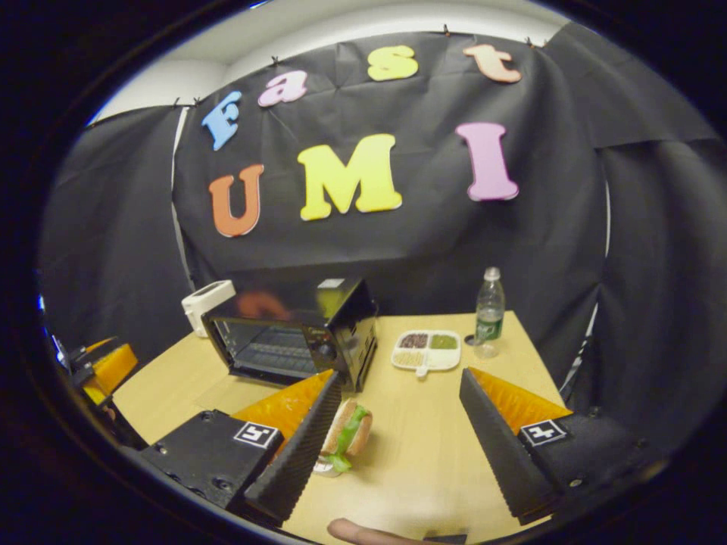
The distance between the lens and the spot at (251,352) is 57 centimeters.
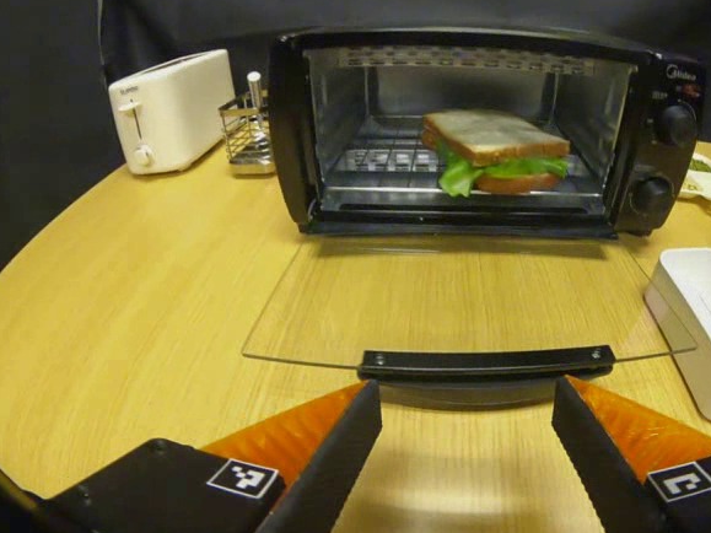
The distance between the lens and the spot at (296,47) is 23 centimeters.
